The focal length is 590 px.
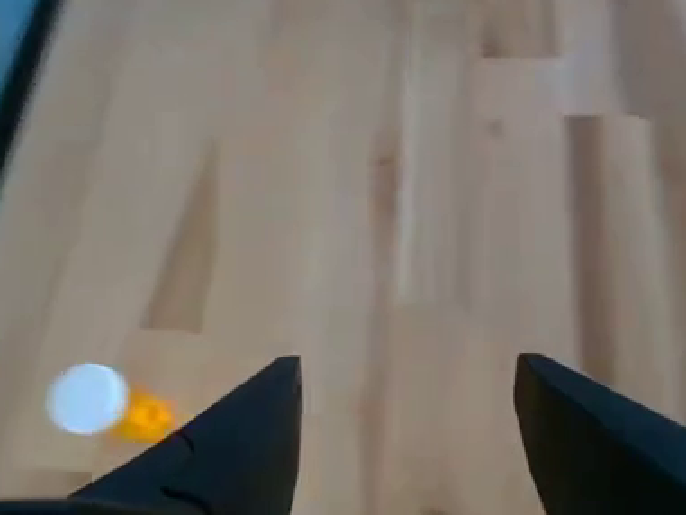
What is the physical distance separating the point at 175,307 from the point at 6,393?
0.297 ft

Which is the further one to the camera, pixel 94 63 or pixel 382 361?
pixel 94 63

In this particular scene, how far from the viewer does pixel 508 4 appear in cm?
35.0

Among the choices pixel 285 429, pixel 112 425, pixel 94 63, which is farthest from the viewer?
pixel 94 63

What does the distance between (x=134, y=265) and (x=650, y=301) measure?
257 mm

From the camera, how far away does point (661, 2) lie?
338mm

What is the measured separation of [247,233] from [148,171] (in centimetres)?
7.1

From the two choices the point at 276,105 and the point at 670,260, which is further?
the point at 276,105

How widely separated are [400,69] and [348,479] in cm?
22.5

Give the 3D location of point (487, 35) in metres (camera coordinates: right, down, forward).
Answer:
(0.085, -0.130, 0.343)

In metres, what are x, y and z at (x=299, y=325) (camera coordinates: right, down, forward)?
(-0.021, 0.033, 0.284)

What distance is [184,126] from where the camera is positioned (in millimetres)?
339

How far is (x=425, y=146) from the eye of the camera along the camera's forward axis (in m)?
0.317

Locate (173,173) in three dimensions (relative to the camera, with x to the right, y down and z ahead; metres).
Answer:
(-0.093, -0.046, 0.327)

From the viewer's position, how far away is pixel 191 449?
0.225 feet

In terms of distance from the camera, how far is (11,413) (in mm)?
281

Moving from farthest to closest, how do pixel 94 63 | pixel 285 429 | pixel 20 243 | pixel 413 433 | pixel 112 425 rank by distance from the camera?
pixel 94 63
pixel 20 243
pixel 413 433
pixel 112 425
pixel 285 429

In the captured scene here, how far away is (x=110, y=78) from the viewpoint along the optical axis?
1.179ft

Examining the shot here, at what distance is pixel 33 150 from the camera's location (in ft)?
1.127

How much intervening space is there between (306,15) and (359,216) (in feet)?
0.473

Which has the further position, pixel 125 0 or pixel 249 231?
pixel 125 0

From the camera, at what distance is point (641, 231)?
28.5 cm

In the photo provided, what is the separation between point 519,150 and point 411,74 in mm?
78
